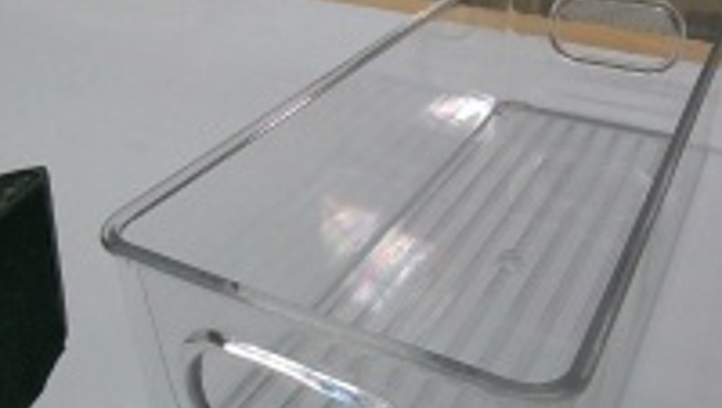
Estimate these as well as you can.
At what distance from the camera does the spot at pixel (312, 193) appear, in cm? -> 23.0 centimetres.
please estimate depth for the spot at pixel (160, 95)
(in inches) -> 15.5 inches.
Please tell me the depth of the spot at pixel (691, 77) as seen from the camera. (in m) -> 0.334 metres.
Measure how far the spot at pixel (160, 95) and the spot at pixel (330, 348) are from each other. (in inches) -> 11.2 inches.
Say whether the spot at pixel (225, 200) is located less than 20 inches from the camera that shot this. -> Yep.
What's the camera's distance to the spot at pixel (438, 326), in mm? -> 241 millimetres.
